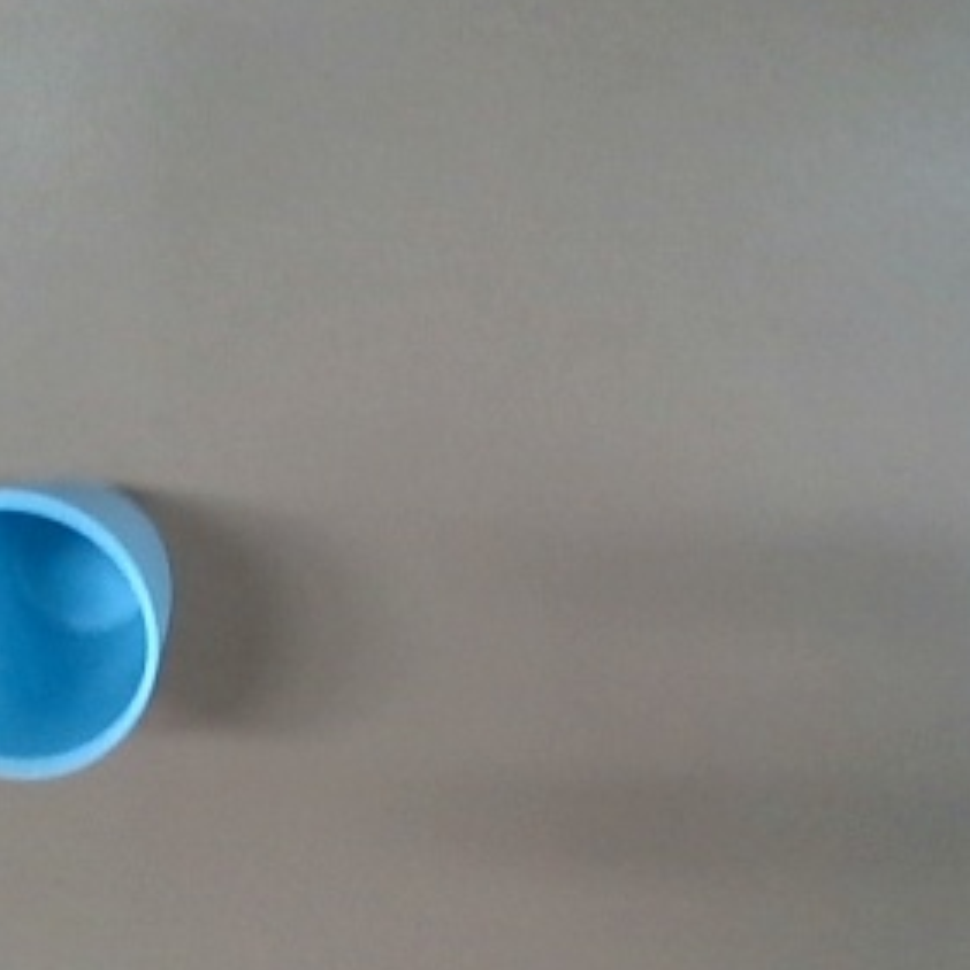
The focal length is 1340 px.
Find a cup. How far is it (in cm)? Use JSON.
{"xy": [22, 602], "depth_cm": 45.6}
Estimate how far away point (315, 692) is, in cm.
47.8
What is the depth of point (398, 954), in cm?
50.6
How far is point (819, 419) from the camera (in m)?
0.455
